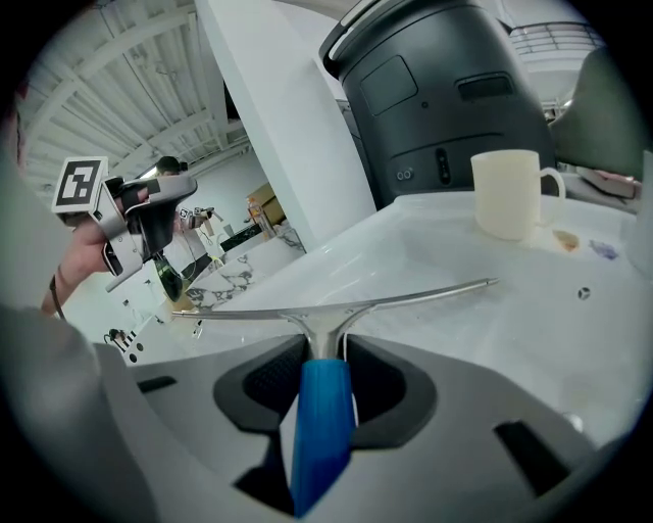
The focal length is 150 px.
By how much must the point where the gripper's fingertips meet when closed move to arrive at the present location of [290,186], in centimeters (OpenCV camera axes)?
(-8.1, -22.9, 24.1)

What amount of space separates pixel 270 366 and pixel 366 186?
488 mm

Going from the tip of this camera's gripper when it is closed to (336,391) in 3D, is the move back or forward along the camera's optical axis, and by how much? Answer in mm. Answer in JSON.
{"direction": "back", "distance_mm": 35}

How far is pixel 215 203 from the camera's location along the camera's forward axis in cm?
276.9

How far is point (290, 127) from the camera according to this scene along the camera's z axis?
30.1 cm

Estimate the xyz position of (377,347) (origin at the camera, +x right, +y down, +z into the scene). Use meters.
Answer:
(0.030, 0.052, 0.081)

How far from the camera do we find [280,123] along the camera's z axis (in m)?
0.288

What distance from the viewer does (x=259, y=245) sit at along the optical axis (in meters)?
0.491

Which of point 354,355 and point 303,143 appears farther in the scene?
point 303,143

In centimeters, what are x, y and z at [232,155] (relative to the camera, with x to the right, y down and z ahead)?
(-205.8, -224.8, 266.8)

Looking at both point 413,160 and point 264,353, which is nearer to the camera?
point 264,353

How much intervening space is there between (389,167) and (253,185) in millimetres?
3530

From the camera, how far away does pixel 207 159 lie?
2345 millimetres

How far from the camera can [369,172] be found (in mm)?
485

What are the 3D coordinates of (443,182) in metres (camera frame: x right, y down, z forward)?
(0.291, -0.192, 0.308)

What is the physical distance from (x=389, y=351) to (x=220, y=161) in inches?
160.79

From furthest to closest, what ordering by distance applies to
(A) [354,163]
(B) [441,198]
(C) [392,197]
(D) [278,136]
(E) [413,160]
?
(C) [392,197] > (A) [354,163] > (E) [413,160] > (D) [278,136] > (B) [441,198]

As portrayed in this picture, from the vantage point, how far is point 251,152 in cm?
291.2

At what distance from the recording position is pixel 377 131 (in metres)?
0.366

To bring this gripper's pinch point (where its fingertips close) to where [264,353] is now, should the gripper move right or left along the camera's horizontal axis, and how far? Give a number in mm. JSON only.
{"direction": "left", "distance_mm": 27}

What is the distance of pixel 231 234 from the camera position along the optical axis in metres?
1.366

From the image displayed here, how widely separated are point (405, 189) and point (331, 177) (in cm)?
22.4

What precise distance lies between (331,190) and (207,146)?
11.484 feet

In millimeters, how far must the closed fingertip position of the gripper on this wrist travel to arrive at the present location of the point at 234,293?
496

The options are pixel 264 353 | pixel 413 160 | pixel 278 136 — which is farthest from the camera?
pixel 413 160

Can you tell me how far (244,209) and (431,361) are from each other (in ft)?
12.216

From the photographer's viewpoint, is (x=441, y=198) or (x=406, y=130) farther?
(x=406, y=130)
